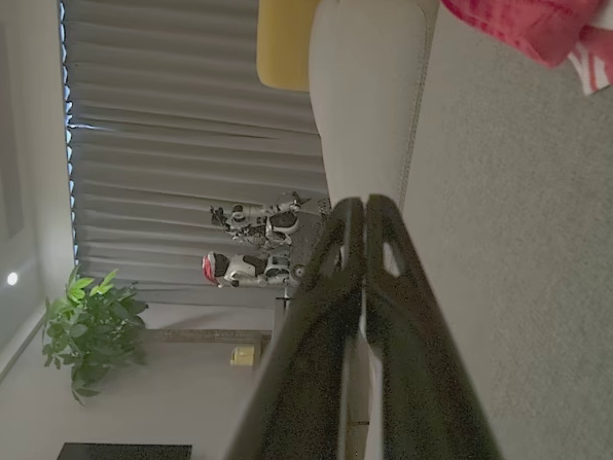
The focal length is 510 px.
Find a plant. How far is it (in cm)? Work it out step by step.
Pixel: (92, 323)
Endpoints: (54, 364), (136, 289)
Size in the image = sqrt((136 - 54)^2 + (364 - 289)^2) = 111 px
Real size ≈ 71.4 cm
Distance from the camera = focal length * real size / size in the image = 510 * 71.4 / 111 = 328.1 cm
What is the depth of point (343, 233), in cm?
9.4
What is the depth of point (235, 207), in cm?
376.3
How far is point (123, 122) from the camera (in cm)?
377.6
